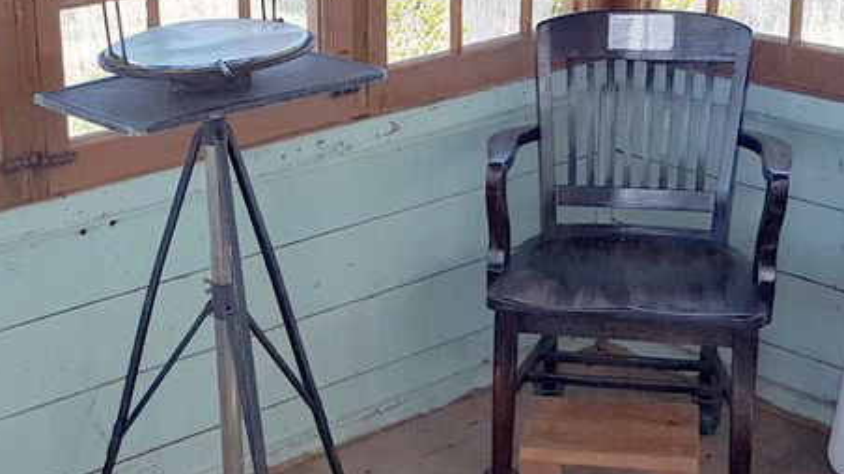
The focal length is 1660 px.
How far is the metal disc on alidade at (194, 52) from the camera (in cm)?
299.0
